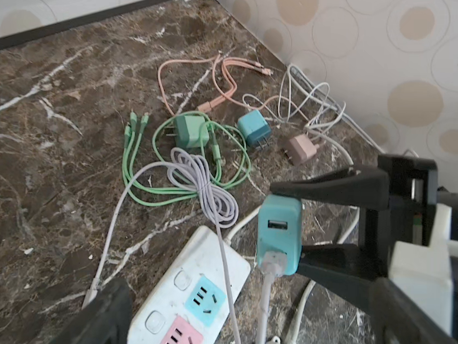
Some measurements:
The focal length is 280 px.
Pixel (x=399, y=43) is 0.16m above the work surface.
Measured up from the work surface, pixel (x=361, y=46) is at 0.11m.
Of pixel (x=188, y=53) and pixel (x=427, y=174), pixel (x=427, y=174) is higher.
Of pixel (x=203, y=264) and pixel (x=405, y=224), pixel (x=405, y=224) is higher.
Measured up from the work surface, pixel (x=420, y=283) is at 0.28m.
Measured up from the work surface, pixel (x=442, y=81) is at 0.16m.
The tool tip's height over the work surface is 0.26m.
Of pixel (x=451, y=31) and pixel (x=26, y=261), pixel (x=451, y=31) is higher.
